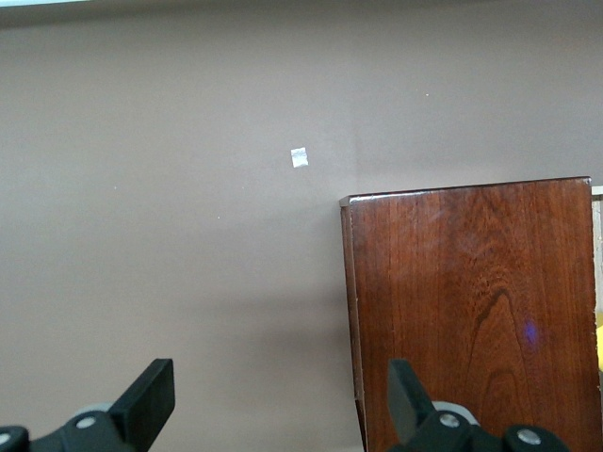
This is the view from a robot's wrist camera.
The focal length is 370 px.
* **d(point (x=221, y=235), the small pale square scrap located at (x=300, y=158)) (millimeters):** 182
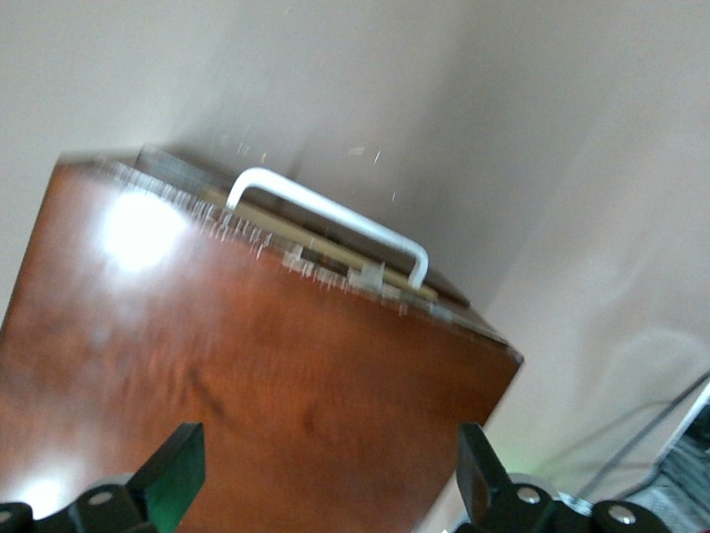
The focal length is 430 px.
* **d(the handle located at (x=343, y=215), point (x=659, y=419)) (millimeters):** 633
